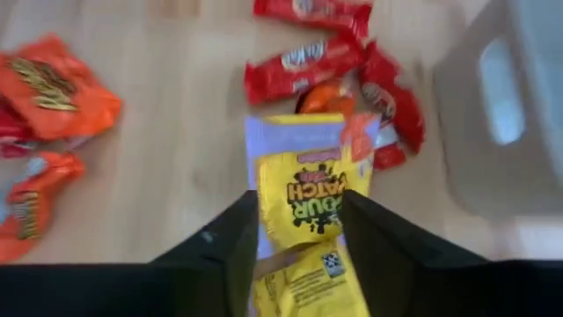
(1) What distance is the yellow packet at 311,290 from the camera at? Reply in plain English.
Solution: The depth is 15cm.
(2) Is the gripper lined up with the yellow packet at 311,290 to within 3cm? (yes/no)
Solution: no
(3) gripper axis vs the red packet at 321,61: inside 4cm? (yes/no)
Solution: no
(4) Give the two-axis move, ignoring depth, that centers the gripper on the orange candy packet at 51,88. Reply in plain English.
Solution: 15cm left and 3cm up to line up with the orange candy packet at 51,88.
(5) Would the orange candy packet at 51,88 remain out ahead of the end effector after it moves 3cm forward? (yes/no)
Solution: yes
